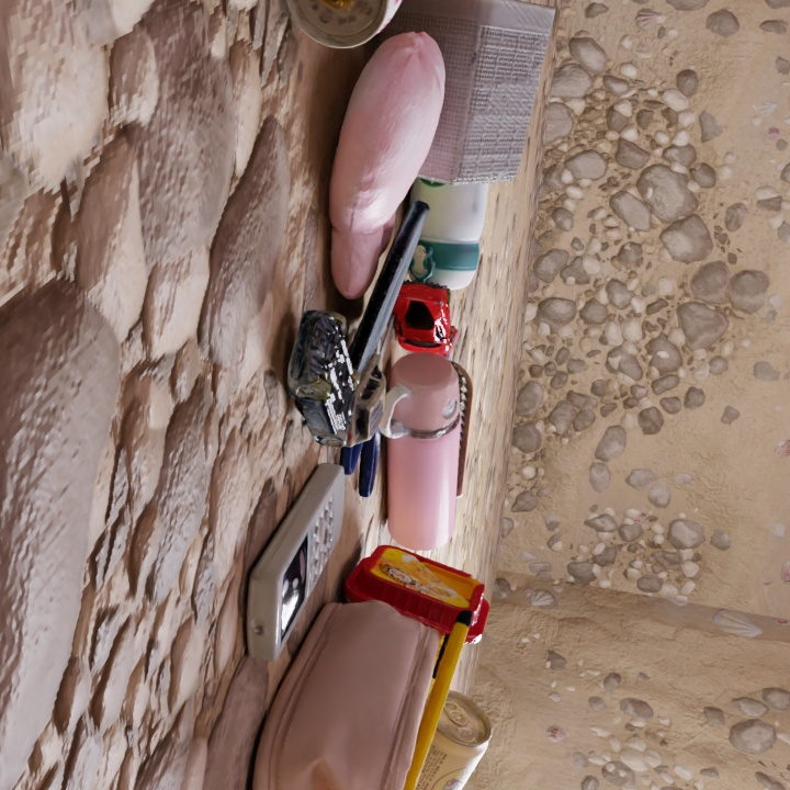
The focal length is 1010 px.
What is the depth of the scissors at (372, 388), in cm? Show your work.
Opposite edges: (389, 320), (372, 493)
Actual size parallel to the image plane ~ 13.4 cm
Size in pixels = sqrt((389 - 372)**2 + (493 - 320)**2) = 174 px
Depth = focal length * actual size / size in pixels = 1010 * 13.4 / 174 = 77.8 cm
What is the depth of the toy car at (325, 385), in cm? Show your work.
Opposite edges: (321, 310), (321, 444)
Actual size parallel to the image plane ~ 7.6 cm
Size in pixels = 444 - 310 = 134 px
Depth = focal length * actual size / size in pixels = 1010 * 7.6 / 134 = 57.3 cm
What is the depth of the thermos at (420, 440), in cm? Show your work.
Opposite edges: (422, 353), (416, 550)
Actual size parallel to the image plane ~ 17.8 cm
Size in pixels = sqrt((422 - 416)**2 + (550 - 353)**2) = 197 px
Depth = focal length * actual size / size in pixels = 1010 * 17.8 / 197 = 91.3 cm
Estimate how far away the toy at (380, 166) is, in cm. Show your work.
Opposite edges: (417, 31), (340, 292)
Actual size parallel to the image plane ~ 16.1 cm
Size in pixels = sqrt((417 - 340)**2 + (292 - 31)**2) = 272 px
Depth = focal length * actual size / size in pixels = 1010 * 16.1 / 272 = 59.8 cm
